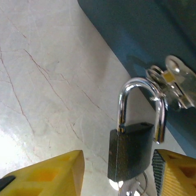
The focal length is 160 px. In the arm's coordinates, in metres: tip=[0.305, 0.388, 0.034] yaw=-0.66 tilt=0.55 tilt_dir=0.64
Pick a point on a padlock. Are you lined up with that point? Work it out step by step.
Padlock: pixel (131, 152)
Where the gripper would land: (119, 159)
Gap right in the image ≈ 0.006 m
Gap up in the image ≈ 0.005 m
Image right, in the arm's axes = (cos(yaw), sin(yaw)) = (cos(-0.66), sin(-0.66)) = (0.790, -0.613)
Image up, in the arm's axes = (-sin(yaw), cos(yaw)) = (0.613, 0.790)
Move = gap right * image right + gap up * image up = 0.006 * (0.790, -0.613) + 0.005 * (0.613, 0.790) = (0.008, 0.000) m
Goal = tip + move = (0.305, 0.388) + (0.008, 0.000) = (0.313, 0.388) m
Distance to move = sqrt(0.008^2 + 0.000^2) = 0.008 m
Lined up (within 0.02 m)? 0.008 < 0.02, so yes
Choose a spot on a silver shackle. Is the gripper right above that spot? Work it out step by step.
Silver shackle: pixel (140, 84)
Where the gripper would land: (119, 159)
Gap right in the image ≈ 0.008 m
Gap up in the image ≈ 0.040 m
Image right, in the arm's axes = (cos(yaw), sin(yaw)) = (cos(-0.66), sin(-0.66)) = (0.790, -0.613)
Image up, in the arm's axes = (-sin(yaw), cos(yaw)) = (0.613, 0.790)
Move = gap right * image right + gap up * image up = 0.008 * (0.790, -0.613) + 0.040 * (0.613, 0.790) = (0.031, 0.027) m
Goal = tip + move = (0.305, 0.388) + (0.031, 0.027) = (0.336, 0.415) m
Distance to move = sqrt(0.031^2 + 0.027^2) = 0.041 m
Lined up (within 0.02 m)? 0.041 >= 0.02, so no
